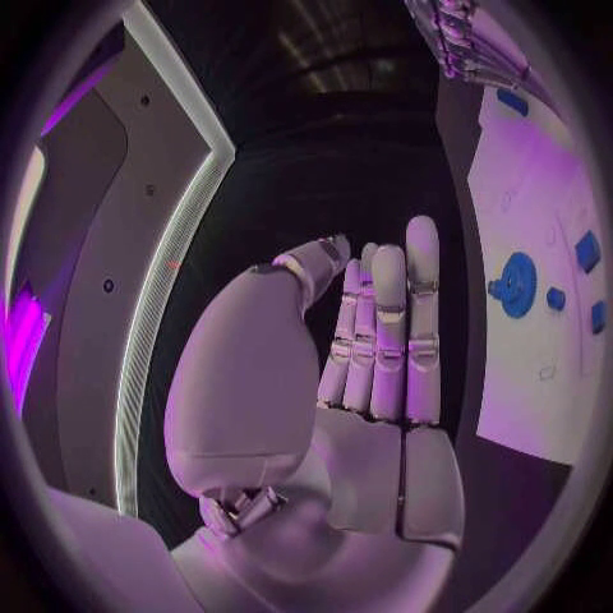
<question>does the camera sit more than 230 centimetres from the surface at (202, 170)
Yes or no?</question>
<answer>No.</answer>
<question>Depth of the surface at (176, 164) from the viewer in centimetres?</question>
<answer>98.0 centimetres.</answer>
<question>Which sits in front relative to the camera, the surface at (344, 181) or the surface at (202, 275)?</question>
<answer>The surface at (344, 181).</answer>
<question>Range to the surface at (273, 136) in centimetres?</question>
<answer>106.4 centimetres.</answer>
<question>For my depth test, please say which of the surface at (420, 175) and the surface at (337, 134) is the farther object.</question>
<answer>The surface at (337, 134).</answer>
